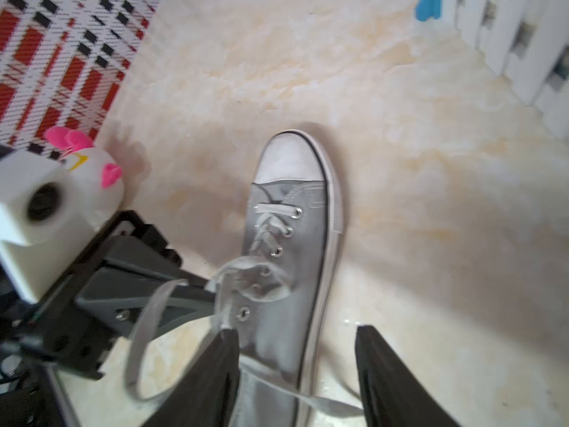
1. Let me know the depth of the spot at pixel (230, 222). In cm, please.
28.2 cm
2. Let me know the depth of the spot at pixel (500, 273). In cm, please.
15.2 cm
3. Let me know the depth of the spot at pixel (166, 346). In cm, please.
28.4 cm
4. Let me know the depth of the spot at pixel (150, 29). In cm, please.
56.2 cm
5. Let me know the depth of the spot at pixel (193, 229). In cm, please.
31.2 cm
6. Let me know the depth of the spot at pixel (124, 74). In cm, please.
61.1 cm
